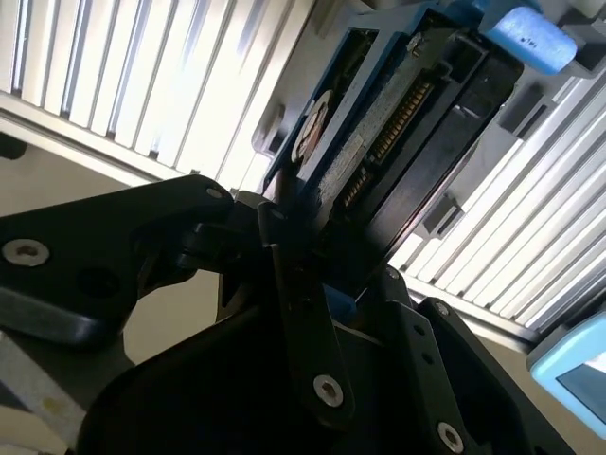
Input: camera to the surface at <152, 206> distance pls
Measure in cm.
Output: 9.2 cm.
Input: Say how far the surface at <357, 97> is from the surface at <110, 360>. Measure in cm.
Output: 11.1 cm.
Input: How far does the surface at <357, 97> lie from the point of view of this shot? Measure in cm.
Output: 13.3 cm.
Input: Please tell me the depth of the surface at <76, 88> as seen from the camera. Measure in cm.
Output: 32.2 cm.
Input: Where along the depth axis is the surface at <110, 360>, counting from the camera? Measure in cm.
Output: 6.5 cm.
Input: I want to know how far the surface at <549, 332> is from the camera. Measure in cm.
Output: 44.8 cm.
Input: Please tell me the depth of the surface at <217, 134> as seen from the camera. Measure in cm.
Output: 33.9 cm.
